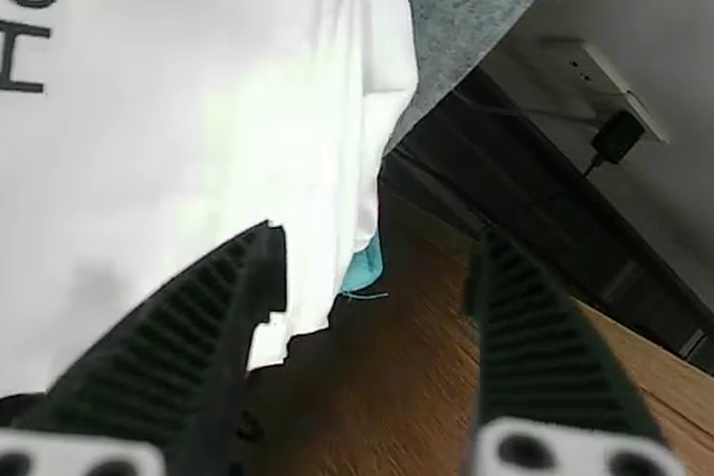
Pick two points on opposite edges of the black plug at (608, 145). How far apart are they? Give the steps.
True size ≈ 4.5 cm
Opposite edges: (596, 134), (623, 158)
Size in pixels = √((623 - 596)² + (158 - 134)²) = 36 px
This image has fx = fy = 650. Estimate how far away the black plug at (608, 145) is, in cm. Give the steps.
Depth = focal length · true size / size in pixels = 650 · 4.5 / 36 = 81.2 cm
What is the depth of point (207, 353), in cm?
9.7
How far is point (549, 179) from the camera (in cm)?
114.3
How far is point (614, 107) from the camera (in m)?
0.860
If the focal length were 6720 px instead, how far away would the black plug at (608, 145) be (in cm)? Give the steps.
Depth = focal length · true size / size in pixels = 6720 · 4.5 / 36 = 840.0 cm
